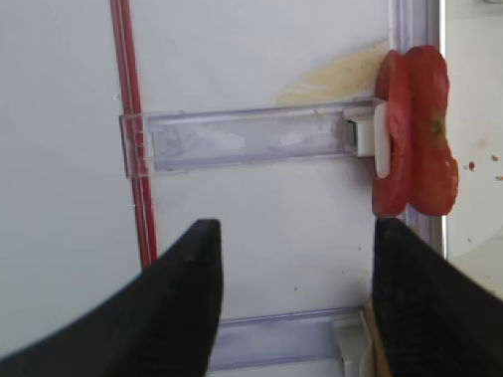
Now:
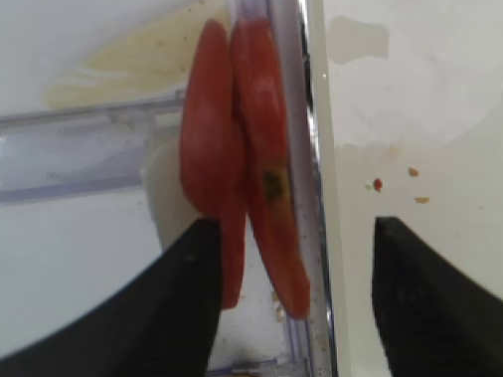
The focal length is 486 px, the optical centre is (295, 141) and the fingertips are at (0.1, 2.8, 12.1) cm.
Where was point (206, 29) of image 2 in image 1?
[392, 53]
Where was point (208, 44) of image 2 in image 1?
[397, 58]
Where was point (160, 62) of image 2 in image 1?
[346, 80]
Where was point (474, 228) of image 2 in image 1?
out of view
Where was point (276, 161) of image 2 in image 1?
[441, 114]
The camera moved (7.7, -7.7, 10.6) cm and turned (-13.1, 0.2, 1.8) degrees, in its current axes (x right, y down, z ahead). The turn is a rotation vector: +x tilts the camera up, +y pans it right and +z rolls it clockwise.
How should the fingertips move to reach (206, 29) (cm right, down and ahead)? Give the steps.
Same point in image 1: (392, 53)
Lens distortion: small
With the camera's turn undone = (392, 53) rotated by (13.1, -0.2, -1.8) degrees = (392, -72)
Shift in x = 392 − 206 = 186 px
Pixels from centre = 392 − 295 = 97 px
Depth = (focal length × move right − pixels from centre × move ahead) / shift = (486 × 7.7 − 97 × 10.6) / 186 = (3742.2 − 1028.2) / 186 = 2714 / 186 = 14.6 cm
Right of the camera = (x − centre x) × depth / focal length = (206 − 295) × 14.6 / 486 = -2.7 cm
Down from the camera = (y − centre y) × depth / focal length = (29 − 141) × 14.6 / 486 = -3.4 cm
Offset = (right, down, depth) − fingertips = (-2.7, -3.4, 14.6) − (0.1, 2.8, 12.1) = (-2.8, -6.2, 2.5) cm
Would the fingertips close on that exact spot? no
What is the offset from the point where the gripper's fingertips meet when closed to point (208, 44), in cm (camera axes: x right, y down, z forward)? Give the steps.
Same point in image 1: (397, 58)
Lens distortion: small
With the camera's turn undone = (397, 58) rotated by (13.1, -0.2, -1.8) degrees = (398, -67)
Shift in x = 398 − 208 = 190 px
Pixels from centre = 398 − 295 = 103 px
Depth = (focal length × move right − pixels from centre × move ahead) / shift = (486 × 7.7 − 103 × 10.6) / 190 = (3742.2 − 1091.8) / 190 = 2650.4 / 190 = 13.9 cm
Right of the camera = (x − centre x) × depth / focal length = (208 − 295) × 13.9 / 486 = -2.5 cm
Down from the camera = (y − centre y) × depth / focal length = (44 − 141) × 13.9 / 486 = -2.8 cm
Offset = (right, down, depth) − fingertips = (-2.5, -2.8, 13.9) − (0.1, 2.8, 12.1) = (-2.6, -5.6, 1.8) cm
Would the fingertips close on that exact spot? no
